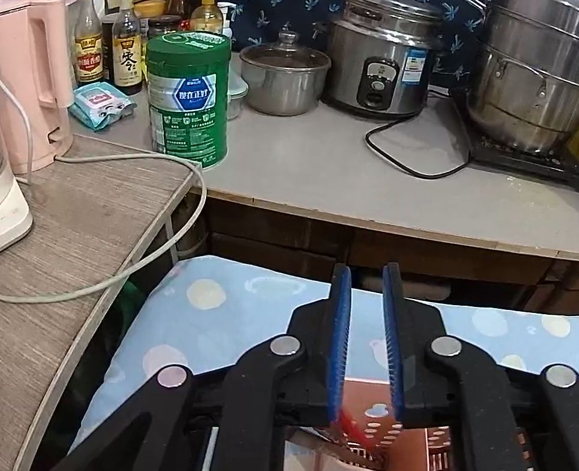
[request] How far does pixel (280, 310) sit from pixel (559, 65)? Report lengths in centimeters. Tell me briefly.
[reply] Just about 60.0 centimetres.
[request] how far away is pixel (563, 293) from the camera in this shot
Report lengths in centimeters. Tell me briefly.
[reply] 67.6 centimetres, roughly.
[request] Between pixel (563, 293) and pixel (348, 103), what's the distance? Report lengths in centimeters. Tell me briefly.
[reply] roughly 65.6 centimetres
